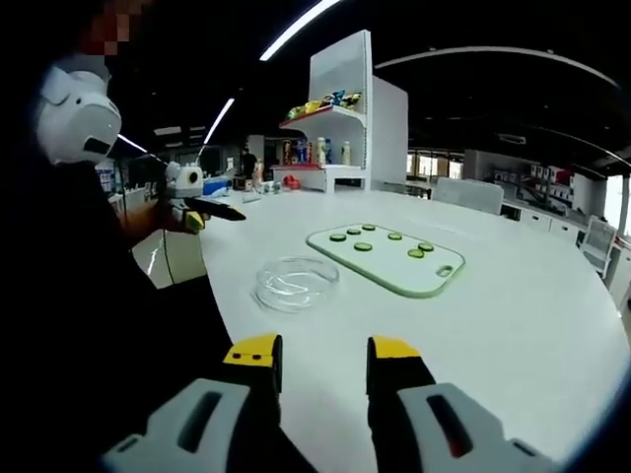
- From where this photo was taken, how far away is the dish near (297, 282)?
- The dish near (297, 282) appears at a camera distance of 28.1 centimetres.
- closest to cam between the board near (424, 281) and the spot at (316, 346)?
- Of the two, the board near (424, 281) and the spot at (316, 346), the one nearest the camera is the spot at (316, 346).
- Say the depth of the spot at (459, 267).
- The spot at (459, 267) has a depth from the camera of 30.6 centimetres.
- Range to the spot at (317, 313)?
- The z-distance from the camera to the spot at (317, 313) is 21.9 centimetres.
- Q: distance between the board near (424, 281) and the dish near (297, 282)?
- Taking depth into account, the board near (424, 281) and the dish near (297, 282) are 18.0 centimetres apart.
